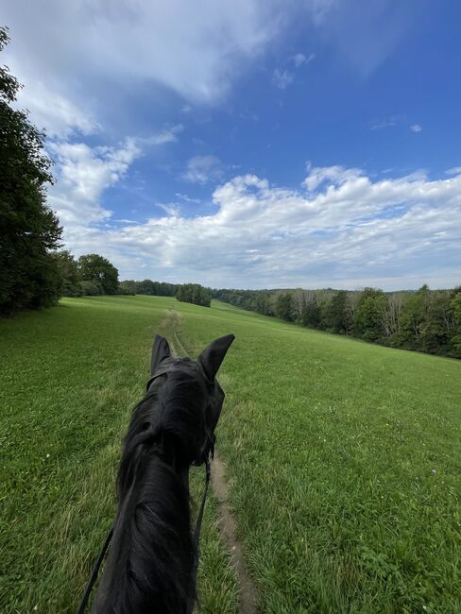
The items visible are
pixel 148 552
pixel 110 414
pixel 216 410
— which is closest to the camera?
pixel 148 552

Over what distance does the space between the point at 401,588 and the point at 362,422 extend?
16.0 feet

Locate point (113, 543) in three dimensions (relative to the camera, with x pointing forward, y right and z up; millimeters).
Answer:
(942, -429, -870)

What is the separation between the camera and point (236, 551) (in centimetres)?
271

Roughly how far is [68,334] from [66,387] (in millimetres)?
9344

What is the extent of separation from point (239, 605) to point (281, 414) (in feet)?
15.1

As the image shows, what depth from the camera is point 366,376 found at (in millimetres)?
12945

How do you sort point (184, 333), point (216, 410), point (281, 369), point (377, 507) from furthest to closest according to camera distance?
1. point (184, 333)
2. point (281, 369)
3. point (377, 507)
4. point (216, 410)

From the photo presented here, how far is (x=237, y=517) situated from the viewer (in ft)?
10.2

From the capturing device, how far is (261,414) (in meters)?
6.43

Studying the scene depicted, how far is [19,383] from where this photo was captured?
7.38 meters

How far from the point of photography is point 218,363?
1.86 m

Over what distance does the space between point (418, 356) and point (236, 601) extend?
3407 cm

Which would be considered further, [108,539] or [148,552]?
[108,539]

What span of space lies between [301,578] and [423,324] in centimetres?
5297

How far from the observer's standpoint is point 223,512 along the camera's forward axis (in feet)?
10.7

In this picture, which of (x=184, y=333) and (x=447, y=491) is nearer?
(x=447, y=491)

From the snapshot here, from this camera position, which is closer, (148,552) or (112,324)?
(148,552)

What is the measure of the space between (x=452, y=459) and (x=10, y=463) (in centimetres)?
819

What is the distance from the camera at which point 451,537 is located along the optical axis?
10.0 feet

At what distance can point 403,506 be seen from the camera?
3.58 metres

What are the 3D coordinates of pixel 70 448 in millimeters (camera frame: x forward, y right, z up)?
(4438, -2773, -2445)

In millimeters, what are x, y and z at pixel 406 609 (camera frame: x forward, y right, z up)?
(2195, 1509, -2594)
